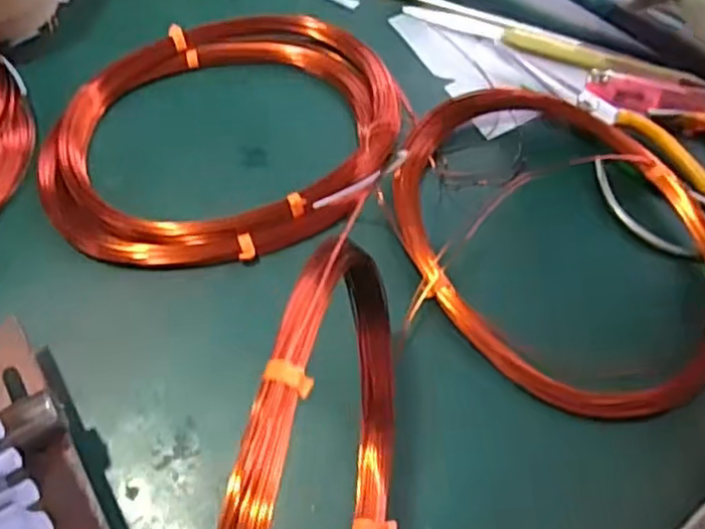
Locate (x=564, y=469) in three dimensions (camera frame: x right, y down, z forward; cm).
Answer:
(10.2, 9.9, 35.0)

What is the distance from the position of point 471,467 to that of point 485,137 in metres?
0.204

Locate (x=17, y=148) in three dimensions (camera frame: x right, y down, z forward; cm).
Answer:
(-20.5, -7.1, 42.6)

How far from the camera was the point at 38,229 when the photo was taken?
0.411 m

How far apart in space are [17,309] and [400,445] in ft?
0.734

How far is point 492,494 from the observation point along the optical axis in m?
0.345

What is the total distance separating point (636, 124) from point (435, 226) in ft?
0.455

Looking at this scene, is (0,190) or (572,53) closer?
(0,190)

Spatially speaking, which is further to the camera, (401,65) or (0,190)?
(401,65)

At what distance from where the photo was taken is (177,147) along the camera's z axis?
0.438 meters

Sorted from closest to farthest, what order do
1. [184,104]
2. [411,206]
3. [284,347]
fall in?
1. [284,347]
2. [411,206]
3. [184,104]

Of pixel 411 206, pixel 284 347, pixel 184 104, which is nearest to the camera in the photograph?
pixel 284 347

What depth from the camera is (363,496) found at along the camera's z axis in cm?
33.6

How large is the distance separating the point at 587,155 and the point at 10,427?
34.4 cm

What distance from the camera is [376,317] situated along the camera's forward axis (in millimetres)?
340

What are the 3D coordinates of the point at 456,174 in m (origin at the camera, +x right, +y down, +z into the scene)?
(0.062, -0.055, 0.431)

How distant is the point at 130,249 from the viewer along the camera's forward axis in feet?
1.325

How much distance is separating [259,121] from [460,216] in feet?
0.460

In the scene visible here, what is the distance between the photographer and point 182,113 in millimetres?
450

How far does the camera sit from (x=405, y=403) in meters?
0.359

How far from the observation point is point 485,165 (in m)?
0.435

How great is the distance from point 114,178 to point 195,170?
49 mm

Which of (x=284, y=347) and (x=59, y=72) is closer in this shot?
(x=284, y=347)
